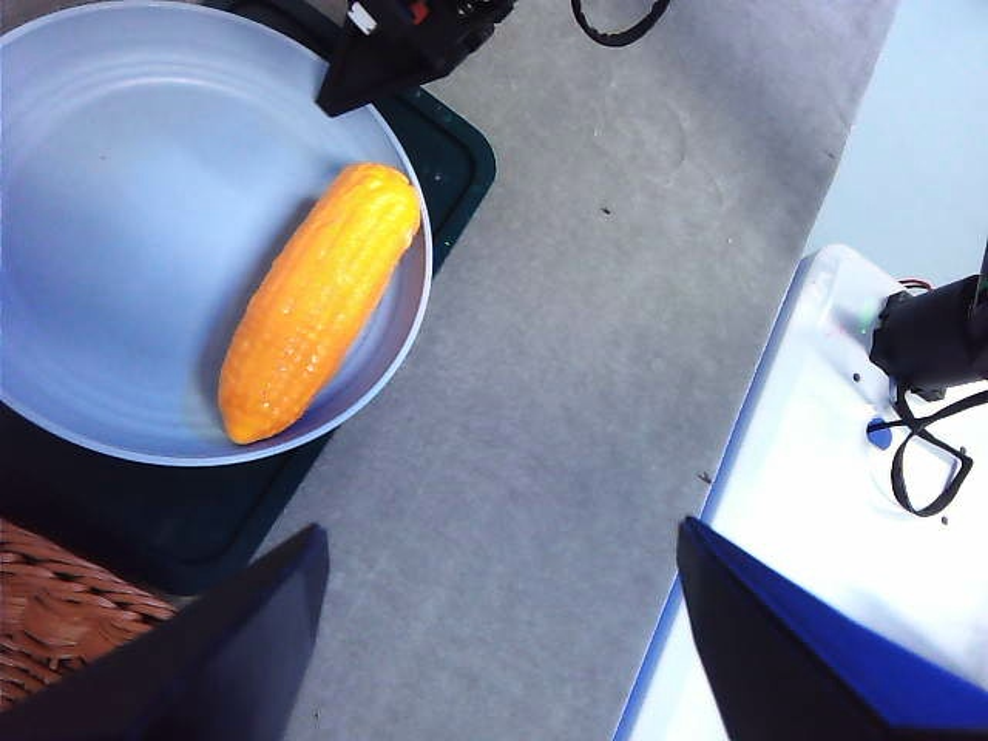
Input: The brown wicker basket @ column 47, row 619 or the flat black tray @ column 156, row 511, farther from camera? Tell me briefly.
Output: The more distant is the flat black tray.
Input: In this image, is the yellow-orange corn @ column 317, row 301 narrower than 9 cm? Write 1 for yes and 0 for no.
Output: 1
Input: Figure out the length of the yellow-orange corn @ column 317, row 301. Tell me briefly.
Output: 13.9 cm.
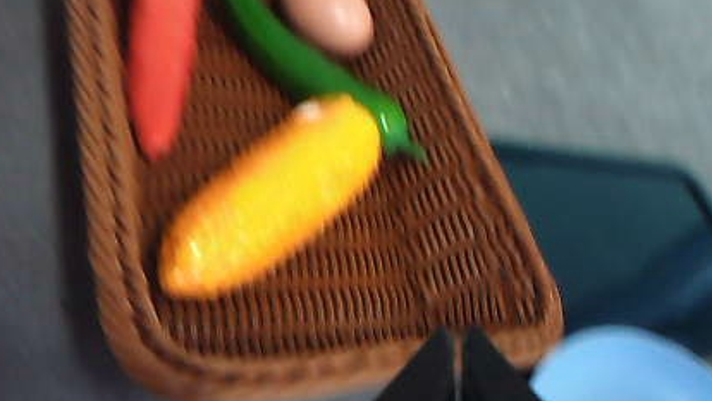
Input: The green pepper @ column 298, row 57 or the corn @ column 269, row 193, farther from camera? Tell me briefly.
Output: The more distant is the green pepper.
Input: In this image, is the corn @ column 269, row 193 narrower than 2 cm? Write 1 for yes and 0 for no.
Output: 0
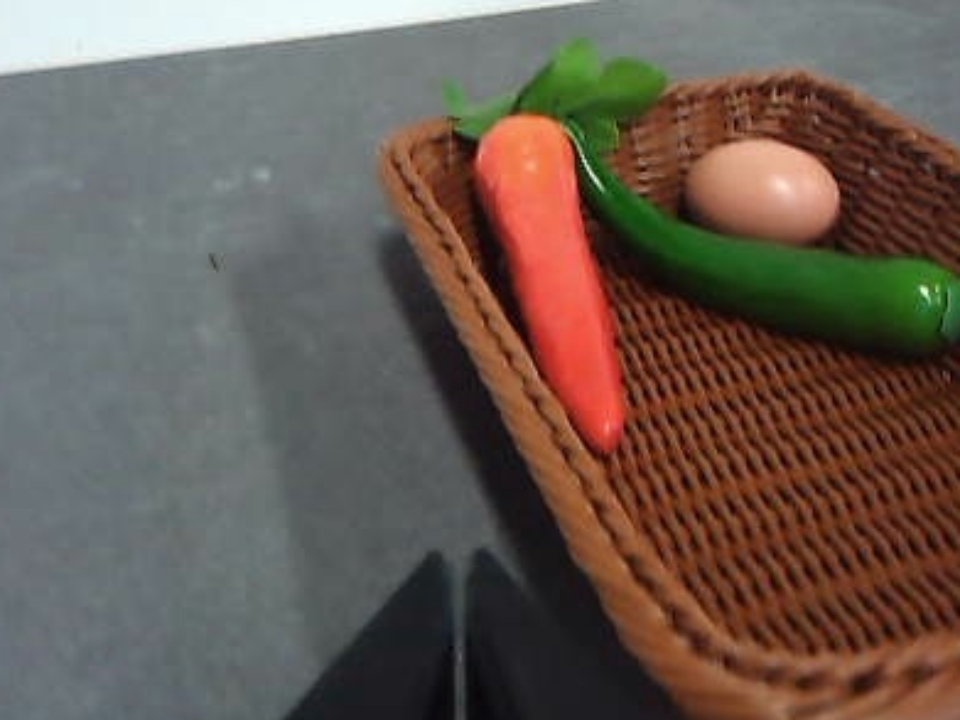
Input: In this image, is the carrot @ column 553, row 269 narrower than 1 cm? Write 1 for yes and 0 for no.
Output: 0
